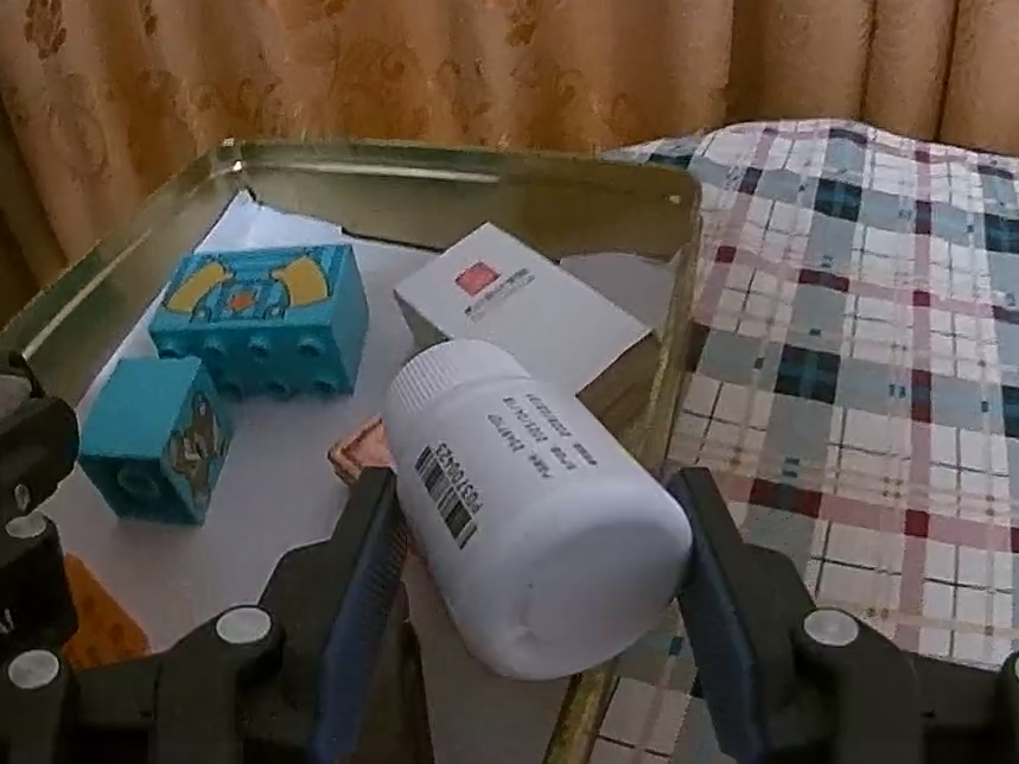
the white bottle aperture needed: 32 millimeters.
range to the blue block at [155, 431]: 173 millimeters.
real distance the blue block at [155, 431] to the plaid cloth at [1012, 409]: 266 millimeters.
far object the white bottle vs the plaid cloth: The plaid cloth.
